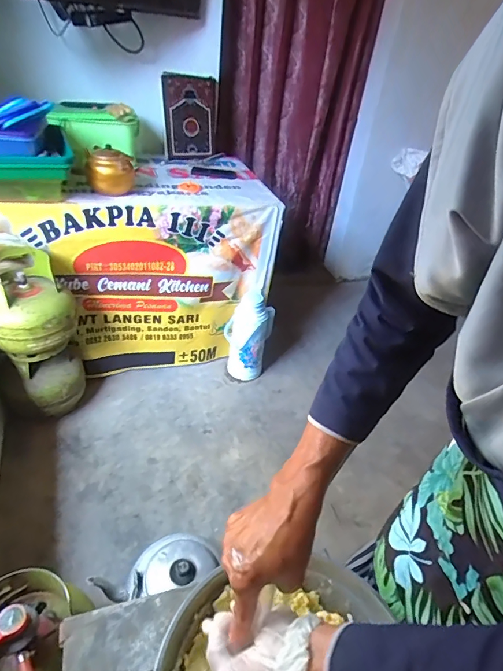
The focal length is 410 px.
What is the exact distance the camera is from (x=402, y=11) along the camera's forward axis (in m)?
1.627

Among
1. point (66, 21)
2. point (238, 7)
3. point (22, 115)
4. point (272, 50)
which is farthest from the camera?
point (272, 50)

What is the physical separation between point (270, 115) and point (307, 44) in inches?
11.85

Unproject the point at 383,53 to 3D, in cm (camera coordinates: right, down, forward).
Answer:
(55.2, -117.8, 172.4)

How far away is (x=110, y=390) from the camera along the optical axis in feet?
4.994

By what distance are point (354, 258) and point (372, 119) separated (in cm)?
67.8

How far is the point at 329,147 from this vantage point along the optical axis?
2012 millimetres

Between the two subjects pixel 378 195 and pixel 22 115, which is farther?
pixel 378 195

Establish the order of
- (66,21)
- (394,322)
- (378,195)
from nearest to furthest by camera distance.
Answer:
(394,322)
(66,21)
(378,195)

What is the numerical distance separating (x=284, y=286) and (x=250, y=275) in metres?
0.804

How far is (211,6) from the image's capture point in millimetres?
1388

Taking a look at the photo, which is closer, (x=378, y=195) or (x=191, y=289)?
(x=191, y=289)

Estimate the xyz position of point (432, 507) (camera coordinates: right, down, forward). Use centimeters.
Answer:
(23.4, 22.1, 53.2)

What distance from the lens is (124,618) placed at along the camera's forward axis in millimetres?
603

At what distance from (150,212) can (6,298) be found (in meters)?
0.467

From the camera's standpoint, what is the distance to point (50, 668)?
0.715 m

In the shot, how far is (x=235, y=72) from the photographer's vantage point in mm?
1627

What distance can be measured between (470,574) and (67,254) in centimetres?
125.0

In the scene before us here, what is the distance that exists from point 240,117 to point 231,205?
2.203 feet

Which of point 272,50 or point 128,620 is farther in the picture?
point 272,50

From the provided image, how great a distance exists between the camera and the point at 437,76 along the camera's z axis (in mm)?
1761

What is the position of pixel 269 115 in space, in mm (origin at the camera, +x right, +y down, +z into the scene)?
(82, -991, 1865)

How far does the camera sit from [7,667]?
722 mm
